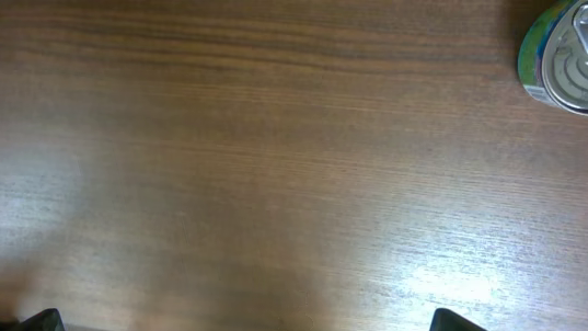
<question>From the wrist camera view, how far is the tin can from the fingertips?</question>
<answer>Roughly 0.251 m.</answer>
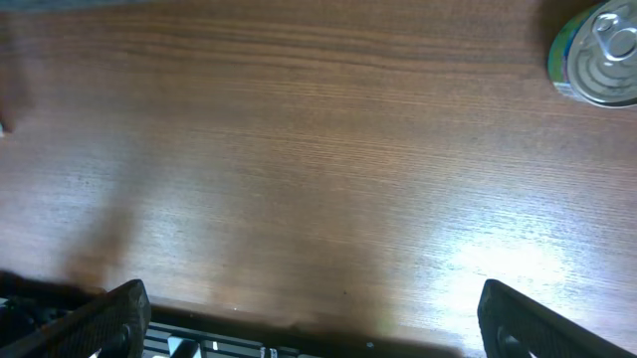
<question>From the wrist camera view, how far is the tin can from the fingertips?</question>
<answer>Roughly 0.265 m.</answer>
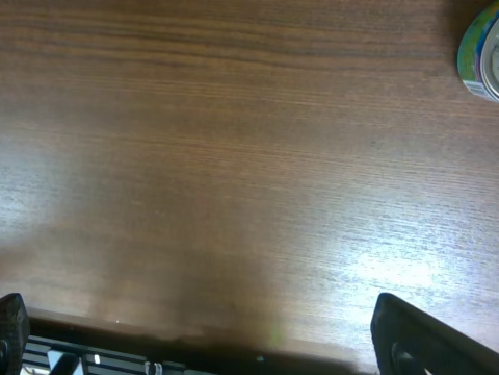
<question>From the wrist camera view, how far is the tin can at x=497, y=58 from the fingertips?</question>
<answer>Roughly 0.251 m.</answer>
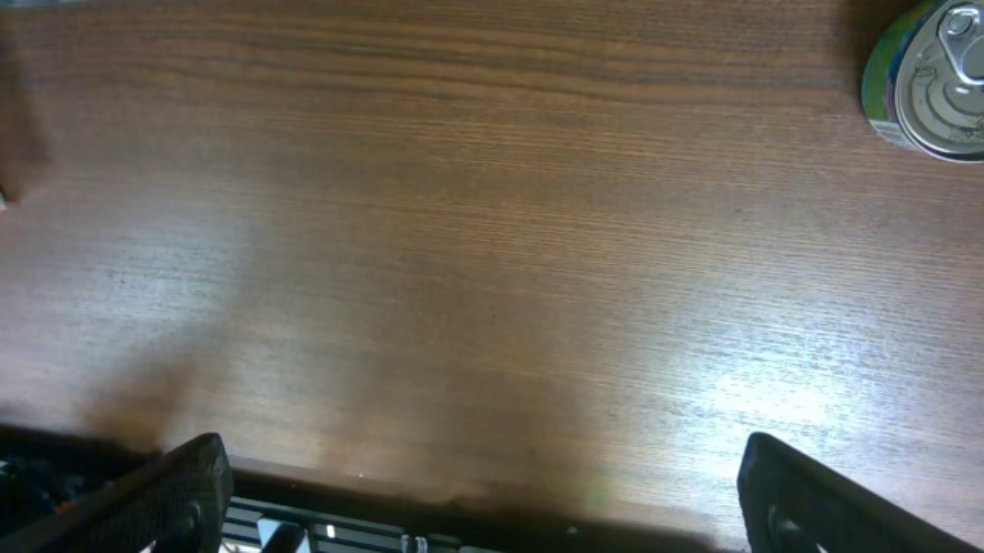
<question>From the wrist camera view, how far is the tin can from the fingertips?</question>
<answer>Roughly 0.252 m.</answer>
